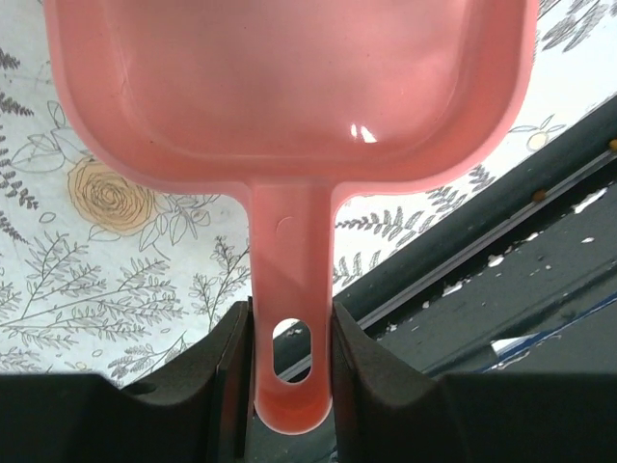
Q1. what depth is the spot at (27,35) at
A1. 15.4 centimeters

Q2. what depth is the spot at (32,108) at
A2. 16.8 centimeters

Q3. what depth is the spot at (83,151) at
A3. 17.7 centimeters

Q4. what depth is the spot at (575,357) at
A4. 23.5 centimeters

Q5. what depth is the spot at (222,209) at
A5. 19.2 centimeters

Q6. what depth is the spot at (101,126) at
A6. 13.0 centimeters

